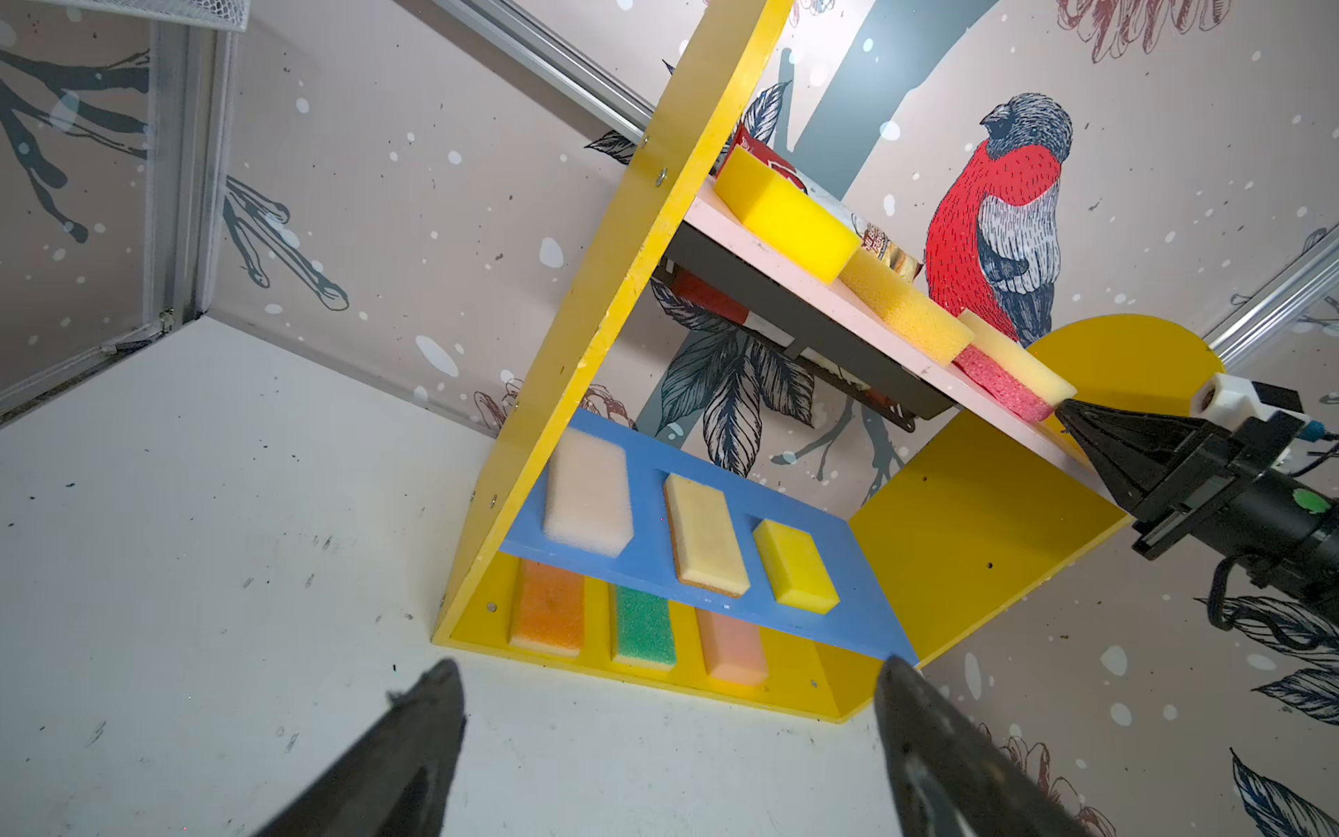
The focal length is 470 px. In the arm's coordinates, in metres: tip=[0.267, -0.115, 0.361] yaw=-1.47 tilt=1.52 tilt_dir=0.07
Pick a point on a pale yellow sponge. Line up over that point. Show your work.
Pale yellow sponge: at (997, 347)
Where the gripper would land: below the picture
Error right in the picture: about 0.258 m
Error up in the picture: about 0.288 m
Picture right, in the arm's axes = (cos(yaw), sin(yaw)) = (cos(-1.47), sin(-1.47)) = (0.101, -0.995)
Picture up, in the arm's axes = (-sin(yaw), cos(yaw)) = (0.995, 0.101)
Move = error right * picture right + error up * picture up = 0.258 * (0.101, -0.995) + 0.288 * (0.995, 0.101) = (0.313, -0.228) m
New position = tip + move = (0.267, -0.115) + (0.313, -0.228) = (0.580, -0.343) m
Length of the move = sqrt(0.313^2 + (-0.228)^2) = 0.387 m
Lined up before moving (within 0.02 m)? 0.387 >= 0.02, so no
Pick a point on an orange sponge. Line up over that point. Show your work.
Orange sponge: at (546, 614)
Where the gripper would land: below the picture
Error right in the picture: about 0.063 m
Error up in the picture: about 0.249 m
Picture right, in the arm's axes = (cos(yaw), sin(yaw)) = (cos(-1.47), sin(-1.47)) = (0.101, -0.995)
Picture up, in the arm's axes = (-sin(yaw), cos(yaw)) = (0.995, 0.101)
Move = error right * picture right + error up * picture up = 0.063 * (0.101, -0.995) + 0.249 * (0.995, 0.101) = (0.254, -0.038) m
New position = tip + move = (0.267, -0.115) + (0.254, -0.038) = (0.521, -0.153) m
Length of the move = sqrt(0.254^2 + (-0.038)^2) = 0.257 m
Lined up before moving (within 0.02 m)? 0.257 >= 0.02, so no
